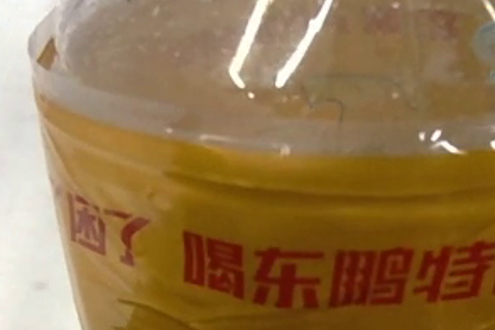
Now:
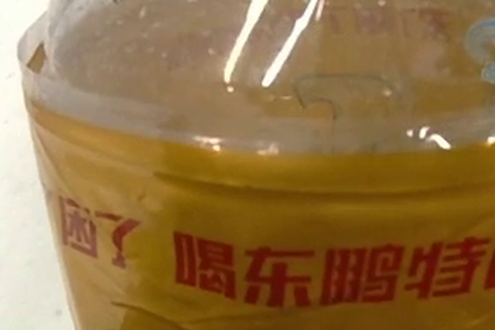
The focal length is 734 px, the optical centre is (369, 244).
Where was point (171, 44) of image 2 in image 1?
moved
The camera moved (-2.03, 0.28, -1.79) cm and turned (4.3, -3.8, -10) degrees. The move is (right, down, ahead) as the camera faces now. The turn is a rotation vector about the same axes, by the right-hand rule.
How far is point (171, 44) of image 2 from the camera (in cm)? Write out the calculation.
Same point in image 1: it moved, so can't triangulate
Estimated depth ≈ 6.4 cm
